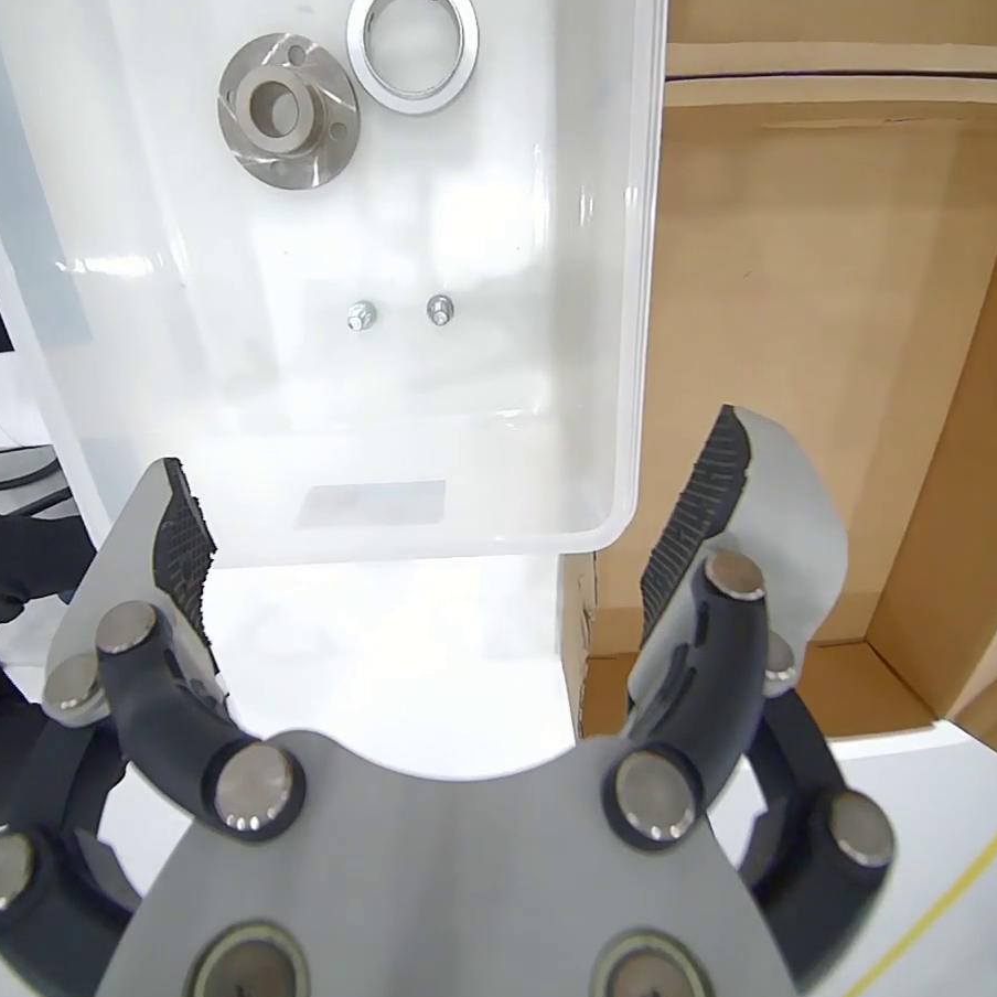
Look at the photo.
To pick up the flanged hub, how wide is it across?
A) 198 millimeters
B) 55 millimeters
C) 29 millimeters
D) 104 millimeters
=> B
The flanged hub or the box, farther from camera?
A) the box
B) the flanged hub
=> A
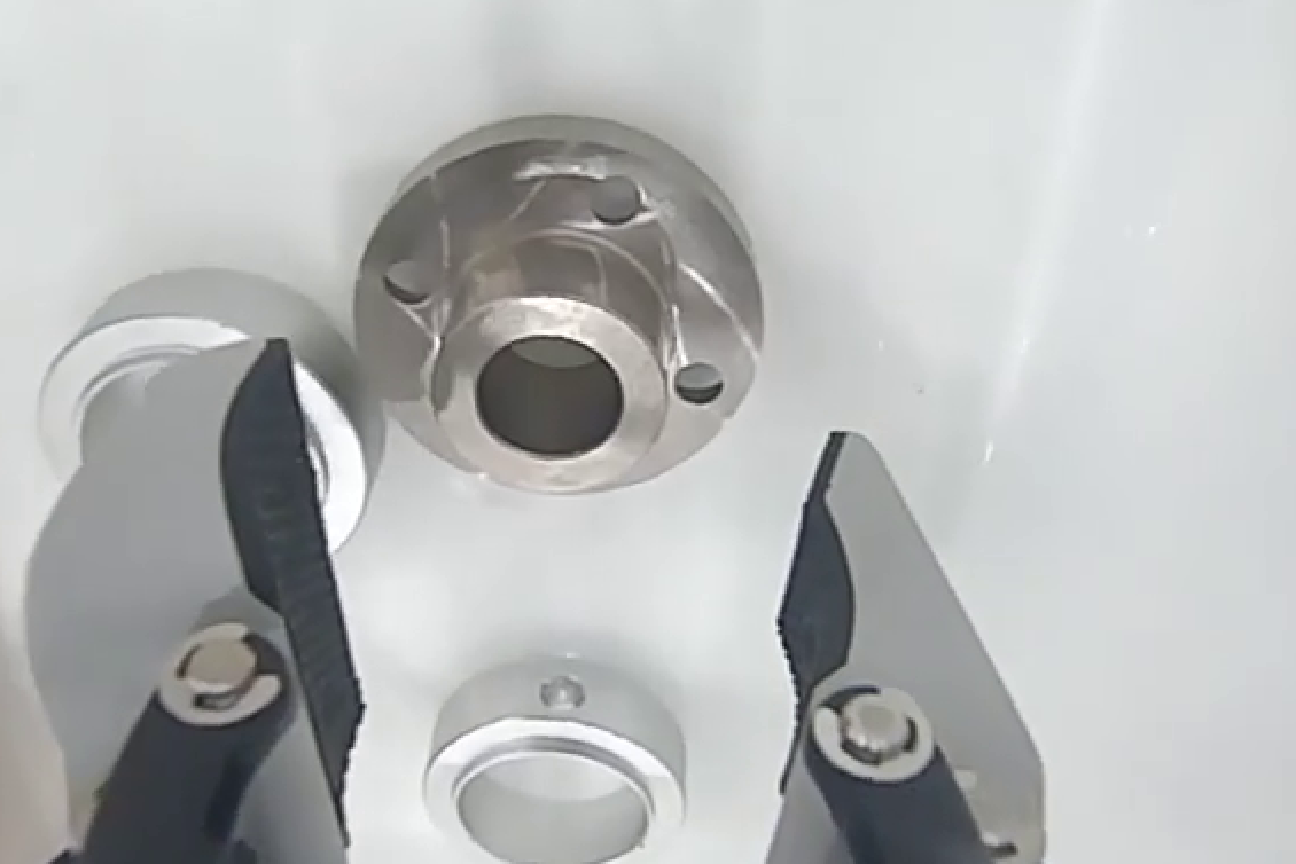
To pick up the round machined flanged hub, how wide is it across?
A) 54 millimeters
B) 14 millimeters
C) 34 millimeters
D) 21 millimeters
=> A
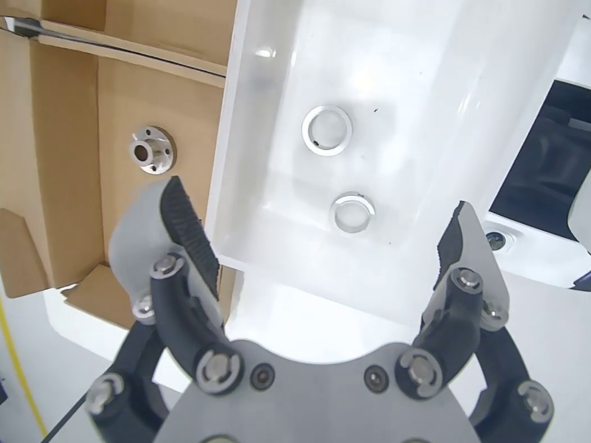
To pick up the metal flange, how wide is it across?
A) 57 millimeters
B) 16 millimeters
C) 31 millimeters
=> A
